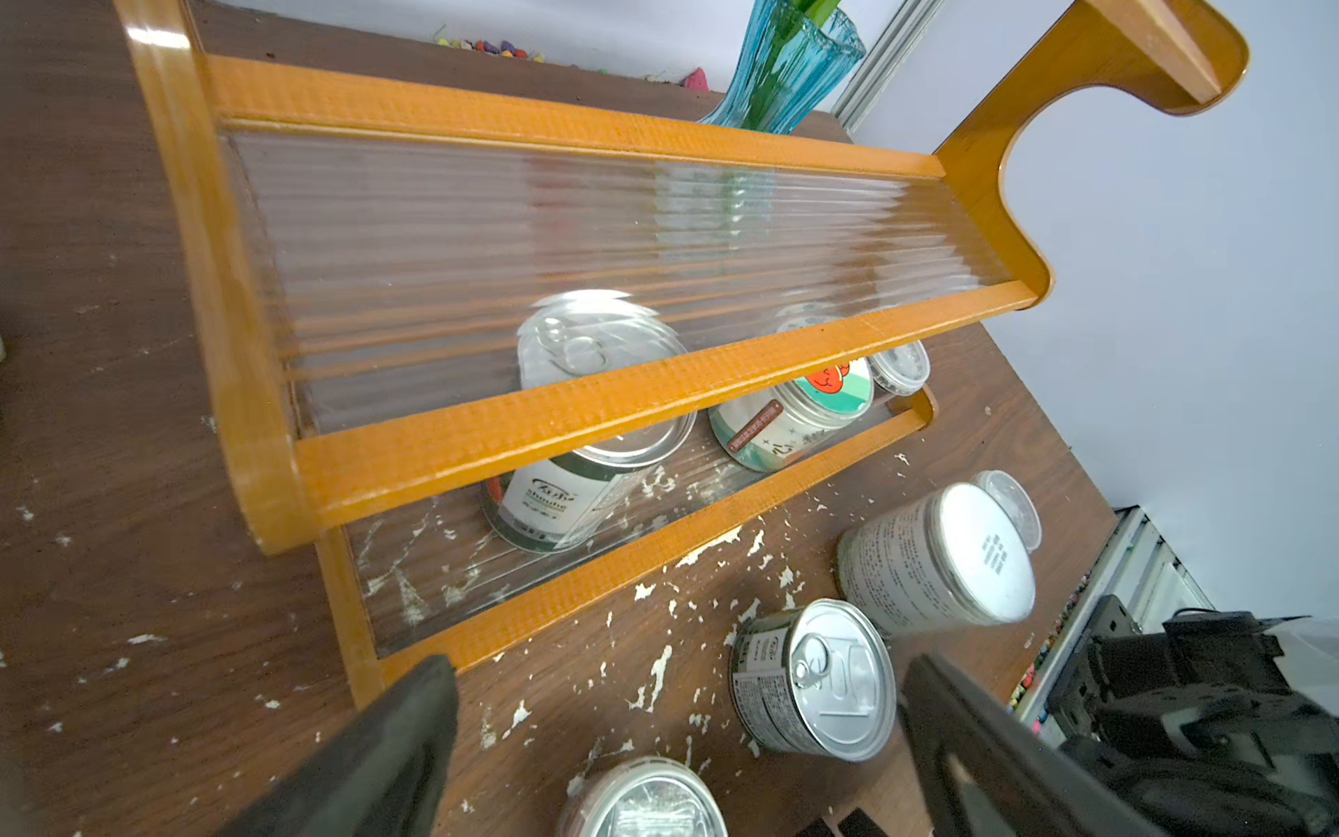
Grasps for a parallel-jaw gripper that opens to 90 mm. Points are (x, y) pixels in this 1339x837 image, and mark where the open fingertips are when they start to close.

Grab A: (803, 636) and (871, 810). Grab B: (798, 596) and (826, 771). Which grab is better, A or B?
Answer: B

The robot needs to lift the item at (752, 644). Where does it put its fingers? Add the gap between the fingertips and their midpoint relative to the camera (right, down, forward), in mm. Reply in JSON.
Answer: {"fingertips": [[792, 594], [821, 775]], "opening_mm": 90, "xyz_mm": [78, 149, 282]}

